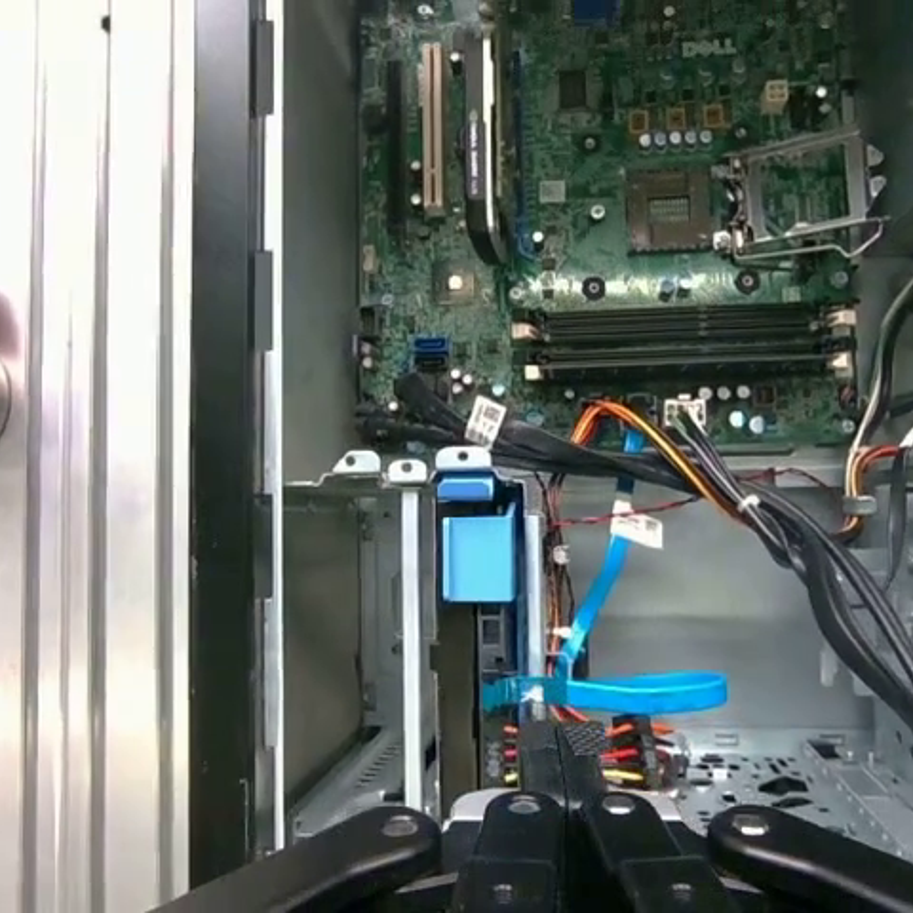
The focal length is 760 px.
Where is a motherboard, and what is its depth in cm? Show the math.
Location: (617, 191)
Edge pixels: (363, 222), (872, 225)
Apparent size = sqrt((872 - 363)^2 + (225 - 222)^2) = 509 px
True size: about 24.6 cm
Depth = focal length * true size / apparent size = 760 * 24.6 / 509 = 36.7 cm
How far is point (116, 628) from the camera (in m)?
0.413
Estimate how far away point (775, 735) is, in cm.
37.1
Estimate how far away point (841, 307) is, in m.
0.351
